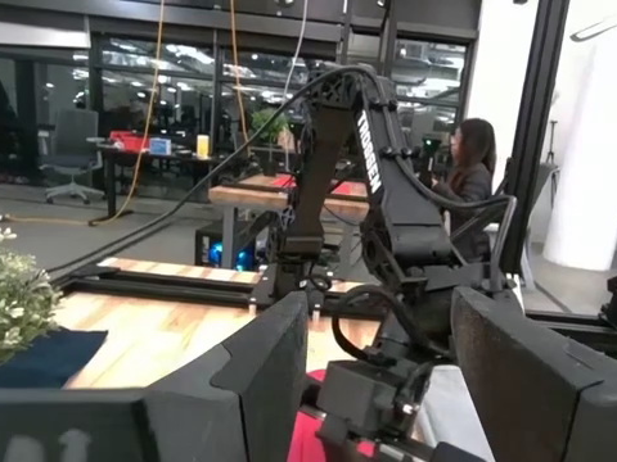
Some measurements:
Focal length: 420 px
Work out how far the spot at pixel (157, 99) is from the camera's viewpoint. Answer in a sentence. The depth of the spot at pixel (157, 99) is 453 centimetres.
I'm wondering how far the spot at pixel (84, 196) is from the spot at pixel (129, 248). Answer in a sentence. The Euclidean distance from the spot at pixel (129, 248) to the spot at pixel (84, 196) measures 163 centimetres.
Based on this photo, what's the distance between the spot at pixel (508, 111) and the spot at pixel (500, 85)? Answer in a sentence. Going straight from the spot at pixel (508, 111) to the spot at pixel (500, 85) covers 30 centimetres.
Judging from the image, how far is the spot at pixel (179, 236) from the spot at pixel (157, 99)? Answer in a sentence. The distance from the spot at pixel (179, 236) to the spot at pixel (157, 99) is 165 centimetres.
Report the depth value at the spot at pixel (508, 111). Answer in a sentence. The spot at pixel (508, 111) has a depth from the camera of 436 centimetres.
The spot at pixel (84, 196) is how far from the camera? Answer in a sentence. The distance between the lens and the spot at pixel (84, 196) is 468 centimetres.
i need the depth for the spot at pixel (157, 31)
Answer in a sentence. Seen from the camera, the spot at pixel (157, 31) lies at a depth of 442 centimetres.
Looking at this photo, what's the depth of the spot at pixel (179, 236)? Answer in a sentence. In this image, the depth of the spot at pixel (179, 236) is roughly 386 centimetres.
